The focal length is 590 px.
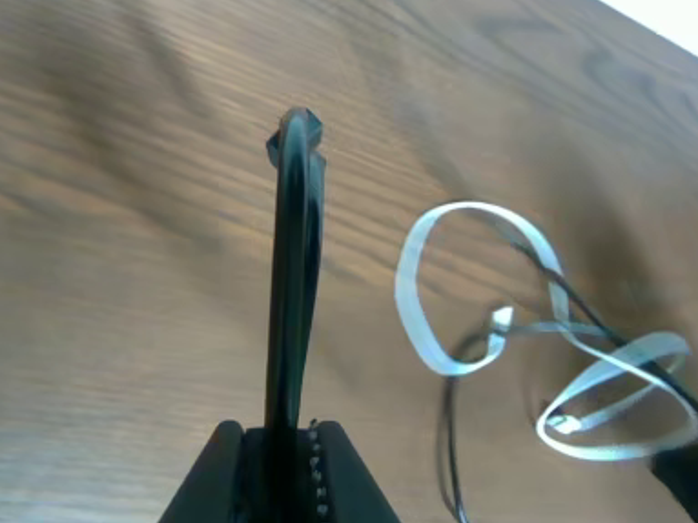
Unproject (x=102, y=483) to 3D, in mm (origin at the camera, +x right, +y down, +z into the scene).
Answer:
(-121, 109, 280)

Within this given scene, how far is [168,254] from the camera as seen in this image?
321 millimetres

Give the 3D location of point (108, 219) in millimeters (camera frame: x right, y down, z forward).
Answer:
(-130, -23, 305)

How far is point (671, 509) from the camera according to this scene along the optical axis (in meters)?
0.526

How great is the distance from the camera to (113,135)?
315 millimetres

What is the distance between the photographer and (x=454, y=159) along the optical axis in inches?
18.26

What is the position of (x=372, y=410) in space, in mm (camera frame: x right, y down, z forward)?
(13, 93, 377)

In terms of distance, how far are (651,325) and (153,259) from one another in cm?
45.4

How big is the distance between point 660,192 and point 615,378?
0.212 meters

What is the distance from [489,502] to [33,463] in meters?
0.293

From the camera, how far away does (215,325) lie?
329mm

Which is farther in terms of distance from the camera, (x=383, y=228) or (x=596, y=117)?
(x=596, y=117)

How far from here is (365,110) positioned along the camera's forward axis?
42.3cm

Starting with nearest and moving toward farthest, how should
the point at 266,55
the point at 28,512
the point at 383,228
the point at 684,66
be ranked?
the point at 28,512
the point at 266,55
the point at 383,228
the point at 684,66

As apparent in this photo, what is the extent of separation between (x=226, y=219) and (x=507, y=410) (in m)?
0.248

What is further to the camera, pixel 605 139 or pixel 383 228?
pixel 605 139

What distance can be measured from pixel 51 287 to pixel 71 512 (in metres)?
0.109

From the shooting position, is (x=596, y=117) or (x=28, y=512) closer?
(x=28, y=512)

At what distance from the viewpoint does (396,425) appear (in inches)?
15.19

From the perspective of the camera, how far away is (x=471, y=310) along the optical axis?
0.443 meters

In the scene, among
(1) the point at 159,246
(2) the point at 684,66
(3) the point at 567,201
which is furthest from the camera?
(2) the point at 684,66

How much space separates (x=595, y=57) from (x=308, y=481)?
621mm

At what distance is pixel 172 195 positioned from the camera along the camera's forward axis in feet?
1.079
